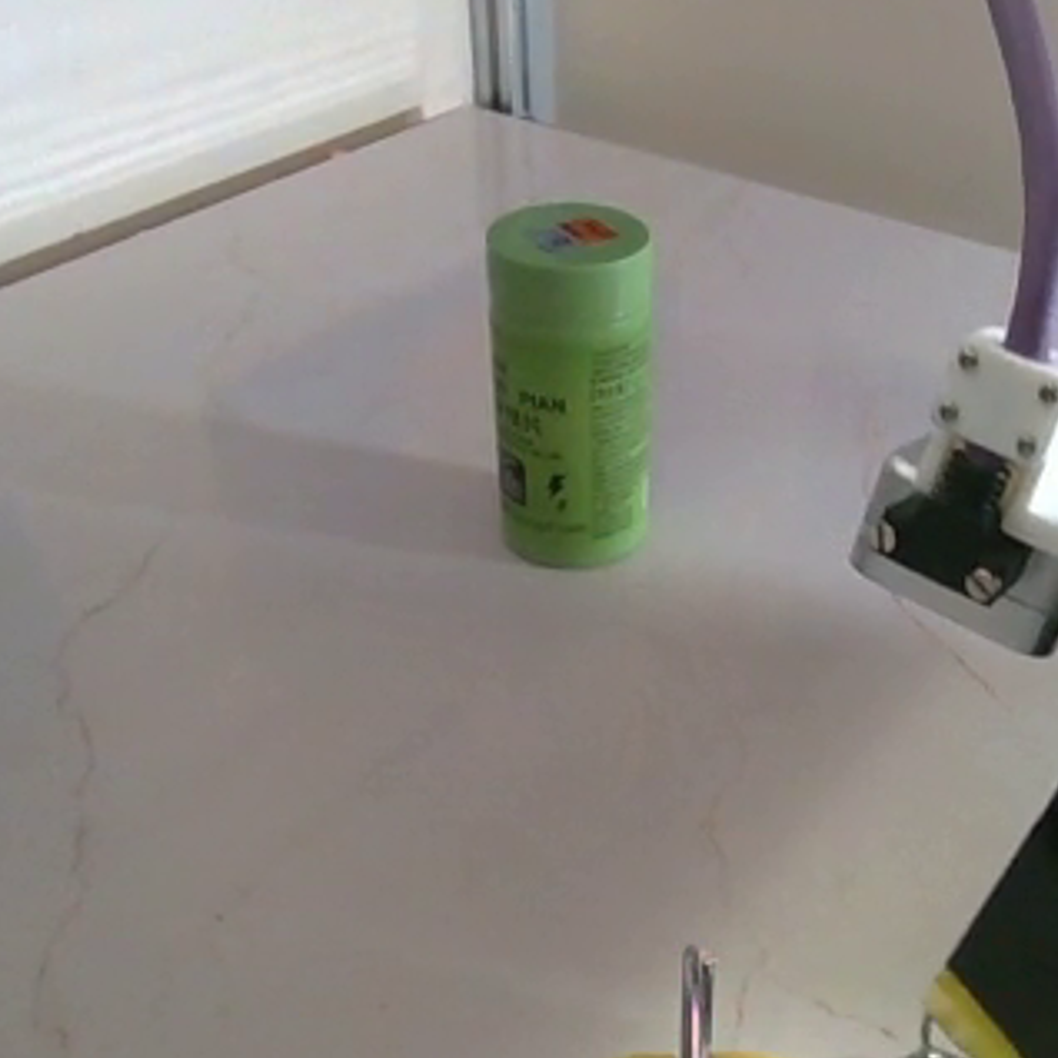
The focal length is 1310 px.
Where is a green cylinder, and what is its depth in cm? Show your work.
Pixel: (573, 294)
Edges: (566, 203), (585, 565)
Span in the image = √((585 − 566)² + (565 − 203)²) = 362 px
Real span ≈ 11.4 cm
Distance from the camera = focal length × real span ÷ span in the image = 1310 × 11.4 ÷ 362 = 41.3 cm
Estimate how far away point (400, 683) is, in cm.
39.1
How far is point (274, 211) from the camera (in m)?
0.664
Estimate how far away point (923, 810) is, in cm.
35.8
